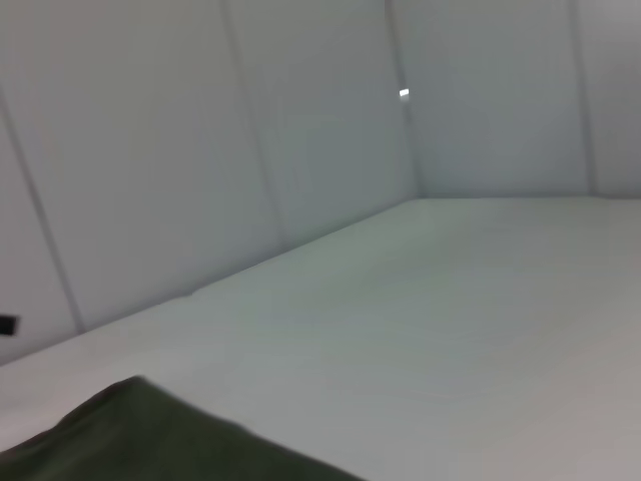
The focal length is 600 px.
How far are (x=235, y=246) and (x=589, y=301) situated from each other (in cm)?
59.8

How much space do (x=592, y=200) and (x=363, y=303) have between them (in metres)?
0.487

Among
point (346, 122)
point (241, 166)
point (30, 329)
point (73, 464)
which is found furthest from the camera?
point (346, 122)

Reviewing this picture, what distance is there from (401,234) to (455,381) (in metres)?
0.549

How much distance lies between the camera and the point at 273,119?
3.592 ft

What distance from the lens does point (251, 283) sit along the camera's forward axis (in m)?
0.953

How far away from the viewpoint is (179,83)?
0.972 meters

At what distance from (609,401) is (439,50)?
882 mm

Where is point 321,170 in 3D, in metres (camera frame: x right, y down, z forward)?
(-0.010, -0.140, 1.170)

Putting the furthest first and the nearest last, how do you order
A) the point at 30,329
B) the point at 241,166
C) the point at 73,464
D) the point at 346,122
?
1. the point at 346,122
2. the point at 241,166
3. the point at 30,329
4. the point at 73,464

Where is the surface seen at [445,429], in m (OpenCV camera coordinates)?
(0.089, 0.140, 0.460)

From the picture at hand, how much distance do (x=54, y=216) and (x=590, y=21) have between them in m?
0.851

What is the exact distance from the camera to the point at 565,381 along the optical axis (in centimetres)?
49.4

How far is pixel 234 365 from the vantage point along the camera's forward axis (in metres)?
0.657

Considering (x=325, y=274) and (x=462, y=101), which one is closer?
(x=325, y=274)

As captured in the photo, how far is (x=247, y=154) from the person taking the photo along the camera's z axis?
3.481 ft

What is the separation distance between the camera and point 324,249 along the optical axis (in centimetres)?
107.7

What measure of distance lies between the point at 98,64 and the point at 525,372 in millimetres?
720

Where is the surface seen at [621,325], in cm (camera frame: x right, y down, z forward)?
(27.4, 7.6, 57.0)

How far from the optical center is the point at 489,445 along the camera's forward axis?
43.1 centimetres

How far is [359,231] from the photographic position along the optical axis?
114.2 centimetres

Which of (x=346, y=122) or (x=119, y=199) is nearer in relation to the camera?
(x=119, y=199)

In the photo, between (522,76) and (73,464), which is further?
(522,76)
